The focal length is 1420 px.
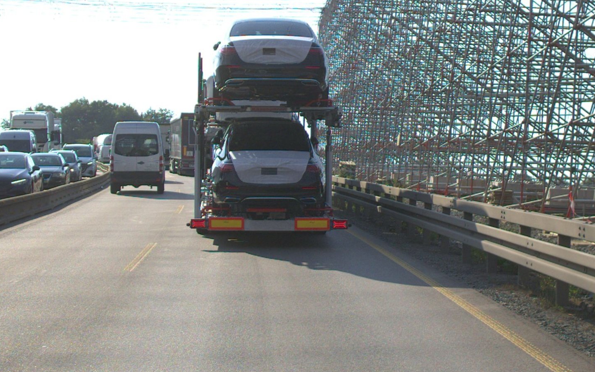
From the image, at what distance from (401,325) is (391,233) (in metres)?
14.9

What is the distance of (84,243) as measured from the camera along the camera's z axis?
23.5 metres

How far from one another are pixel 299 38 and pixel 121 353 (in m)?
12.0

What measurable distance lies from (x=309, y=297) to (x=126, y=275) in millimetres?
3321

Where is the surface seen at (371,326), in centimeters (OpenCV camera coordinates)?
(66, 124, 1266)

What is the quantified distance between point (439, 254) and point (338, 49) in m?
3.67

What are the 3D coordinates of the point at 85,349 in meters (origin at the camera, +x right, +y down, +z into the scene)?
(-1.64, 1.26, 11.06)

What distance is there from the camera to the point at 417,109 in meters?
63.1

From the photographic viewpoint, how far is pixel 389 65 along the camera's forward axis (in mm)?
78539

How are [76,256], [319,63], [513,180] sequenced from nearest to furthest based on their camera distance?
[76,256]
[319,63]
[513,180]

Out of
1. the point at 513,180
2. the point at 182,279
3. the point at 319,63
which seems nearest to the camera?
the point at 182,279

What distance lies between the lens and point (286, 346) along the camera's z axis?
11258 millimetres

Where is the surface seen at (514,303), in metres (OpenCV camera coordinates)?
(2.24, 1.20, 14.70)

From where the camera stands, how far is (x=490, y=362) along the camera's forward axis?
415 inches

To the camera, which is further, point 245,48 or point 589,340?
point 245,48

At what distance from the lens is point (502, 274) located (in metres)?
18.2

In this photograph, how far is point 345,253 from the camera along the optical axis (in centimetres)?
2189

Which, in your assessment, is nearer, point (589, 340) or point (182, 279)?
point (589, 340)

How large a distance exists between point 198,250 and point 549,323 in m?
9.75

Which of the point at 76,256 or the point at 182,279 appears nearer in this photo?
the point at 182,279

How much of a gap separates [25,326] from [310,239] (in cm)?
1303

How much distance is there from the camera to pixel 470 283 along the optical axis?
1684 centimetres

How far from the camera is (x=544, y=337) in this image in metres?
11.9
